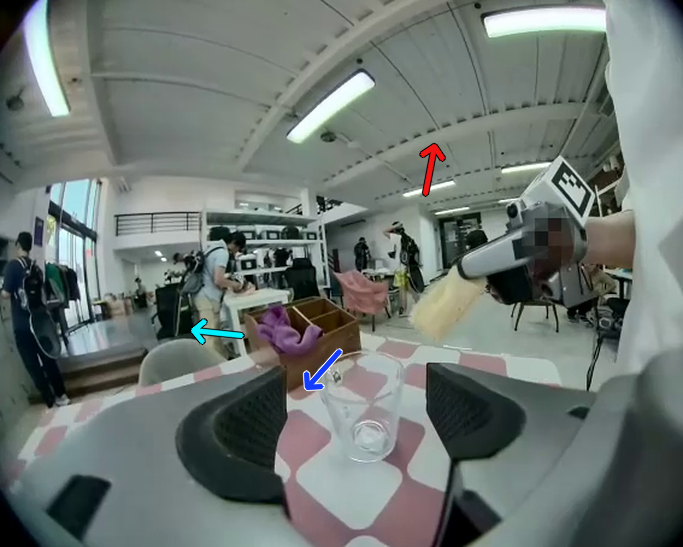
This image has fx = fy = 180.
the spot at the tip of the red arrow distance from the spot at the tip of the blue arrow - 3.66 m
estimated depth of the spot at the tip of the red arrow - 2.52 m
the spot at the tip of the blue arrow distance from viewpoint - 0.28 m
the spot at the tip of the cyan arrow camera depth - 1.88 m
